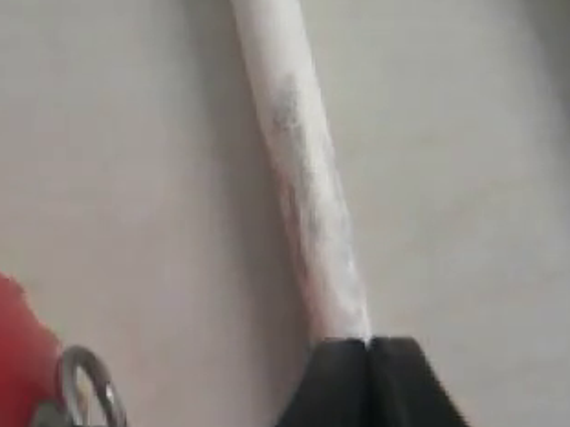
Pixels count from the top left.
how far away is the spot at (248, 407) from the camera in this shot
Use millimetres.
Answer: 186 mm
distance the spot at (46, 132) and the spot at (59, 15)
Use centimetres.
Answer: 2.4 cm
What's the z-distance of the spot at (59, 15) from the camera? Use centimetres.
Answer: 19.0 cm
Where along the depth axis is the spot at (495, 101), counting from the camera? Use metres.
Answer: 0.183 m
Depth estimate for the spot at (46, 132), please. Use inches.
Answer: 7.5 in
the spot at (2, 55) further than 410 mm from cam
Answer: no
